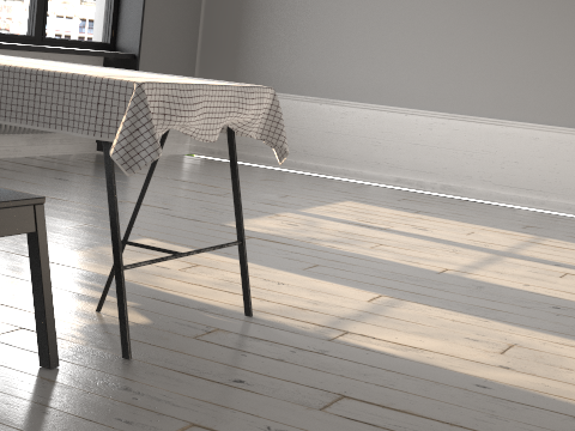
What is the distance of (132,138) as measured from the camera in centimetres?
287

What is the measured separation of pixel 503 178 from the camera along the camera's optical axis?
7669 mm

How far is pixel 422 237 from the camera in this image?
576cm

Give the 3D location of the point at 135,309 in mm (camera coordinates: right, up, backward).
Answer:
(-509, -313, -3584)

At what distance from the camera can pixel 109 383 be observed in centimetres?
280

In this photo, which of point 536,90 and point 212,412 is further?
point 536,90

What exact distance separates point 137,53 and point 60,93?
16.5 ft

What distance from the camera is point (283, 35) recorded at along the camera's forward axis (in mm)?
8362

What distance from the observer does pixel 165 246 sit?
4740 mm

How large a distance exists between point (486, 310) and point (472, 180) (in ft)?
12.2

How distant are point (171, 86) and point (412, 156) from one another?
5110mm

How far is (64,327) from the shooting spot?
129 inches

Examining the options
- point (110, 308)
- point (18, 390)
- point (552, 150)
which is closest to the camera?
point (18, 390)

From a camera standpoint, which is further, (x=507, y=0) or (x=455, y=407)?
(x=507, y=0)

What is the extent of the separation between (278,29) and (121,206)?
3.15 meters

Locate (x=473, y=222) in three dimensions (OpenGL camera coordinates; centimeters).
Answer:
(114, -4, -657)

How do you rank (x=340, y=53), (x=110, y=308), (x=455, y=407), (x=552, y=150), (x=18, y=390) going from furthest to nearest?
(x=340, y=53), (x=552, y=150), (x=110, y=308), (x=455, y=407), (x=18, y=390)

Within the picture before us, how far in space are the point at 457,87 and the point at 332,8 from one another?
1.18 m

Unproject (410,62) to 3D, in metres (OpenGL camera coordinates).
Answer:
(0.92, 1.15, -7.91)

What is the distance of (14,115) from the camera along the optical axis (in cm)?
308

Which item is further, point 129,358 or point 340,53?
point 340,53

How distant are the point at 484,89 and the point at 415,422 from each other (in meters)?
5.21

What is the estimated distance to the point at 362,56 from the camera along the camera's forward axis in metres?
8.08
